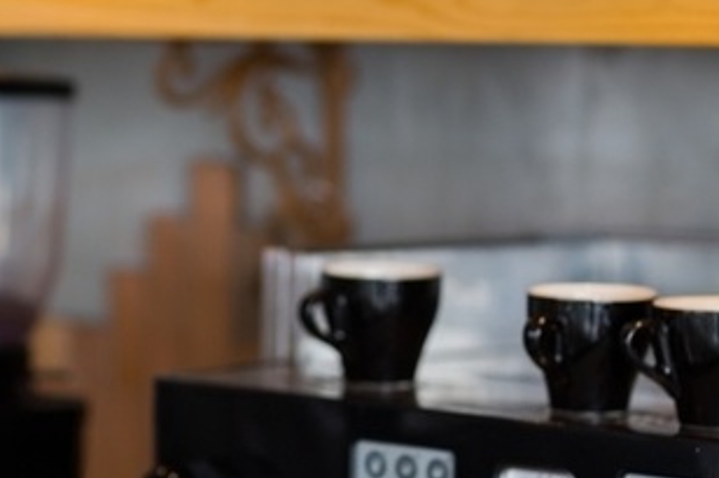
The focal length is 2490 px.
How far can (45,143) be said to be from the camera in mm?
3013

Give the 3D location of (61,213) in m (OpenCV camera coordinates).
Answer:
(-0.37, -0.03, 3.08)

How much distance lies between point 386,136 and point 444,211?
0.12 m

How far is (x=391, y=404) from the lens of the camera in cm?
176

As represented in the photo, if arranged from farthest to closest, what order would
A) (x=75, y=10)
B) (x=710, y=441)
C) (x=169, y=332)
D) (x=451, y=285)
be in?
(x=169, y=332) > (x=75, y=10) > (x=451, y=285) > (x=710, y=441)

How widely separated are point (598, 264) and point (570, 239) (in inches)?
1.4

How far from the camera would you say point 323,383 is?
188 centimetres

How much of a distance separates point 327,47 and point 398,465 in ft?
3.99

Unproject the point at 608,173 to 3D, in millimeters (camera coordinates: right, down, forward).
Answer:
(260, -68, 2636)

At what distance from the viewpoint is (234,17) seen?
246 centimetres

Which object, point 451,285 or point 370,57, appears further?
point 370,57

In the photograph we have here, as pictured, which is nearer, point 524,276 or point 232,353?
point 524,276

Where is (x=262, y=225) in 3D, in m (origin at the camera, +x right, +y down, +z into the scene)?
(-0.12, -0.02, 3.01)

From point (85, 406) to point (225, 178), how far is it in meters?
0.37

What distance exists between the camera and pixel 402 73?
2837mm

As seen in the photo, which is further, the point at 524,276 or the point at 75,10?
the point at 75,10

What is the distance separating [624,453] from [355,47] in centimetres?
132

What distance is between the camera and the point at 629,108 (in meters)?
2.62

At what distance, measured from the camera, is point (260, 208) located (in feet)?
9.89

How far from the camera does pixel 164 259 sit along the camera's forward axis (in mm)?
3102

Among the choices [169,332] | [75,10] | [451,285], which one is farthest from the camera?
[169,332]

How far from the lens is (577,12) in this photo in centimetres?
216

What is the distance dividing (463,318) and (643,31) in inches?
11.4
